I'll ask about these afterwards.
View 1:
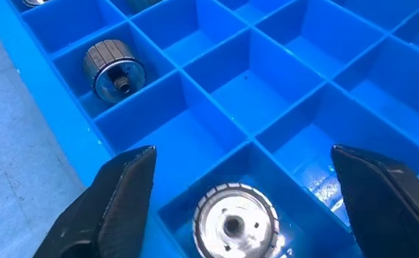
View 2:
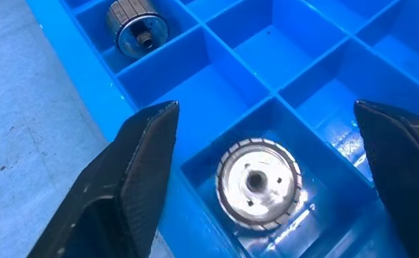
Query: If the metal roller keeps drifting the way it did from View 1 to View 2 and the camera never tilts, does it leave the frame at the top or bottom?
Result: Top.
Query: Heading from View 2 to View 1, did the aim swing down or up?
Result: Up.
